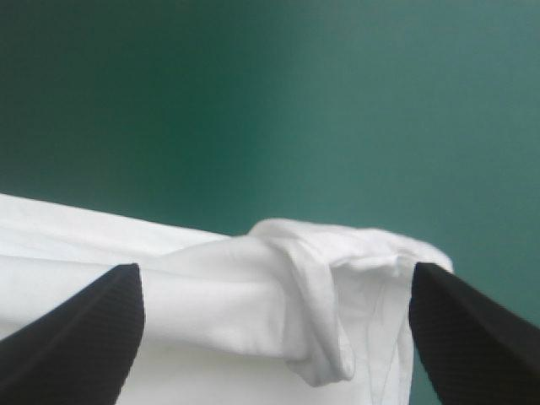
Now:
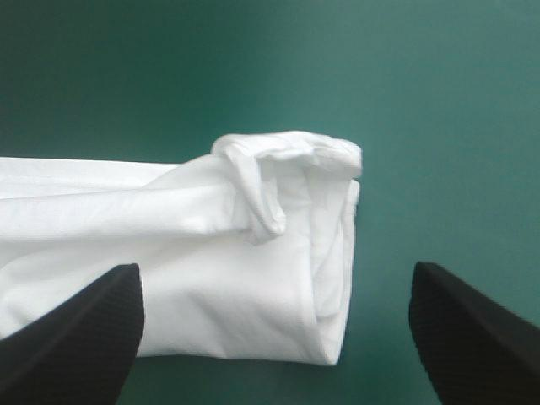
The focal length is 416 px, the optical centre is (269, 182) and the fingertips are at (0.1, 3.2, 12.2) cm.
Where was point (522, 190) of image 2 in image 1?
out of view
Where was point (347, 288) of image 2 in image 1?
out of view
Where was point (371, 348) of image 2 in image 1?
out of view
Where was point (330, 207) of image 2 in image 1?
[386, 320]
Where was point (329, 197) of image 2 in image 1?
[386, 306]
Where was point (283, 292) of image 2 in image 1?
out of view
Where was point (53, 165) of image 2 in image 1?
[40, 210]
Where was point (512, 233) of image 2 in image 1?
out of view
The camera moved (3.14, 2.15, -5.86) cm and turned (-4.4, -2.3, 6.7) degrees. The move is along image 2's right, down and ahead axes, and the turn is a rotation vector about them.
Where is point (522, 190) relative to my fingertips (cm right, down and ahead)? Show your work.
Match in image 1: out of view, so can't triangulate
Depth ≈ 27.2 cm
Right of the camera = (x − centre x) × depth / focal length = (522 − 269) × 27.2 / 416 = 16.5 cm
Down from the camera = (y − centre y) × depth / focal length = (190 − 182) × 27.2 / 416 = 0.5 cm
From the fingertips = (right, down, depth) − fingertips = (16.5, 0.5, 27.2) − (0.1, 3.2, 12.2) = (16.4, -2.7, 15.0) cm
Between the fingers? no
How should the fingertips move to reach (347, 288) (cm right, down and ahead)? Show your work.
Match in image 1: out of view, so can't triangulate
Depth ≈ 25.2 cm
Right of the camera = (x − centre x) × depth / focal length = (347 − 269) × 25.2 / 416 = 4.7 cm
Down from the camera = (y − centre y) × depth / focal length = (288 − 182) × 25.2 / 416 = 6.4 cm
From the fingertips = (right, down, depth) − fingertips = (4.7, 6.4, 25.2) − (0.1, 3.2, 12.2) = (4.6, 3.2, 13.0) cm
Between the fingers? no
